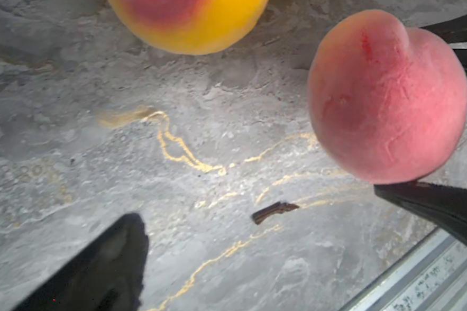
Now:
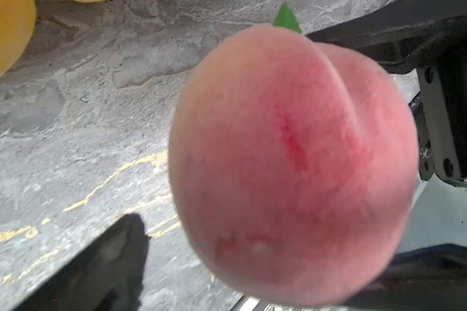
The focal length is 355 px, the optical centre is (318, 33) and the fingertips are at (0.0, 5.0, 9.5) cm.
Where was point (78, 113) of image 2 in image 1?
[264, 82]
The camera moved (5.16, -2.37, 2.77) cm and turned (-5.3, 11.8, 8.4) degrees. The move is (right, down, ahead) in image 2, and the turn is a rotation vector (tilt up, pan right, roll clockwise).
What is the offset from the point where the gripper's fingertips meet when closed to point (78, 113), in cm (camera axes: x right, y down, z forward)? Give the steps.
In image 1: (264, 82)
Lens distortion: small
Without the rotation = (264, 82) rotated by (5.3, -11.8, -8.4) degrees = (193, 64)
Parallax in x = 193 - 78 = 115 px
Pixels from centre = 193 - 318 = -125 px
Depth = (focal length * move right - pixels from centre * move ahead) / parallax = (355 * 5.16 - (-125) * 2.77) / 115 = (1831.8 - (-346.25)) / 115 = 2178.05 / 115 = 18.9 cm
Right of the camera ~ -12.7 cm
Down from the camera ~ 4.1 cm
Offset = (right, down, depth) - fingertips = (-12.7, 4.1, 18.9) - (0.0, 5.0, 9.5) = (-12.7, -0.9, 9.4) cm
Between the fingers? no
